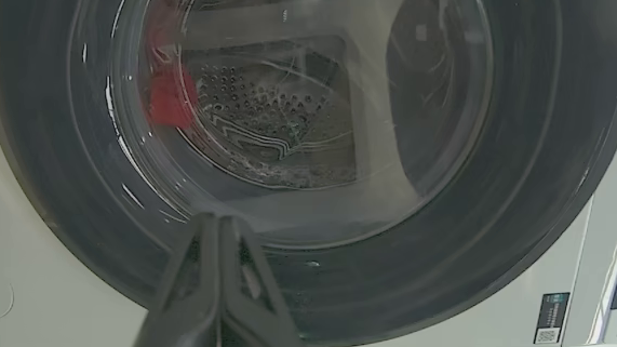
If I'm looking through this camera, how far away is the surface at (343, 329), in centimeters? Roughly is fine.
Maybe 46 cm.
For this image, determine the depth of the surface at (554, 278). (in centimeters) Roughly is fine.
Close to 49 cm.
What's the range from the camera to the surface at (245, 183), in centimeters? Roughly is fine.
Estimated at 49 cm.
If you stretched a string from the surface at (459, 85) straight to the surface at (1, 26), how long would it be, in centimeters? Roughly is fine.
Looks like 34 cm.
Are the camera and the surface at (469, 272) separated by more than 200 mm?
Yep
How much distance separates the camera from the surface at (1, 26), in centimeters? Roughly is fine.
Close to 34 cm.
